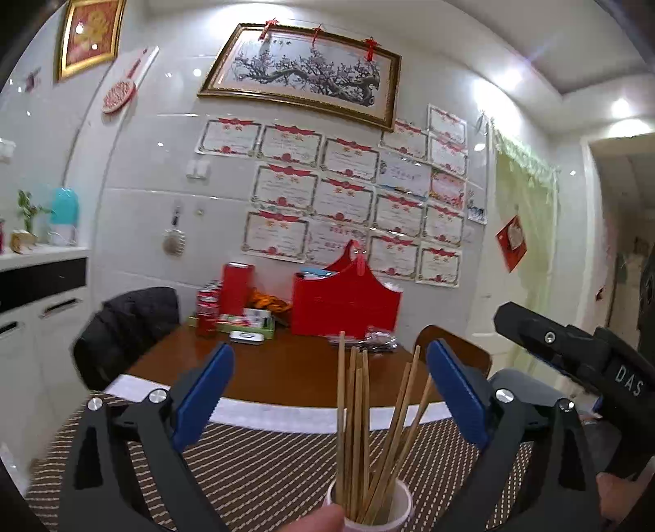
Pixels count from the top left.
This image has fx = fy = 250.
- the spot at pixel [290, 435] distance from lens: 36.0 centimetres
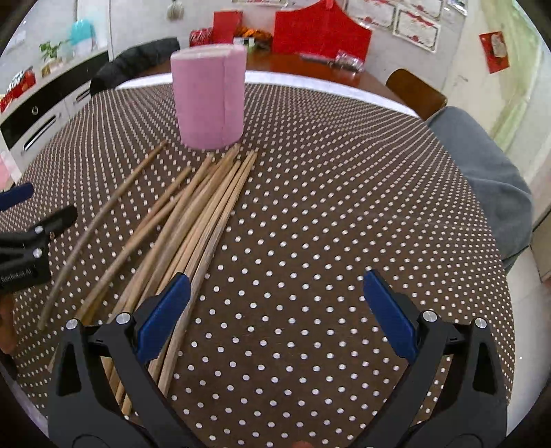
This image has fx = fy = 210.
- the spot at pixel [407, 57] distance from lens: 75.0 centimetres
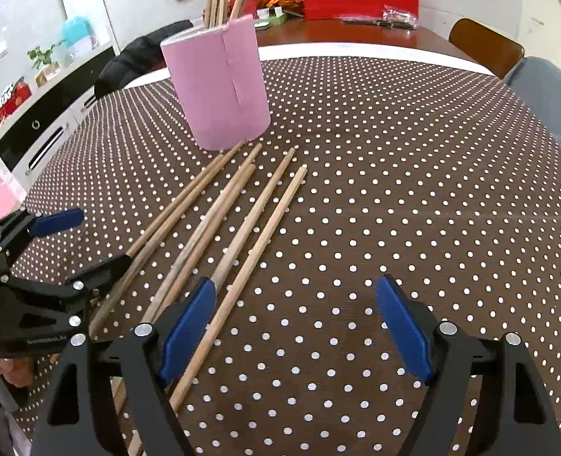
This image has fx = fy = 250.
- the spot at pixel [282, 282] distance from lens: 13.8 centimetres
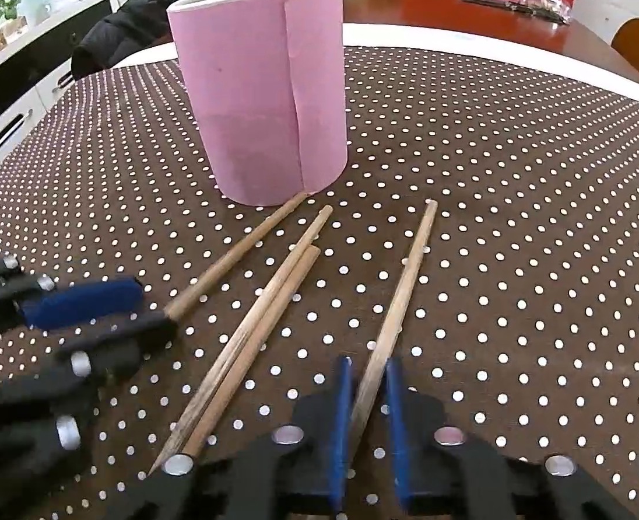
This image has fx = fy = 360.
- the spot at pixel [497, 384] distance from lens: 11.6 centimetres
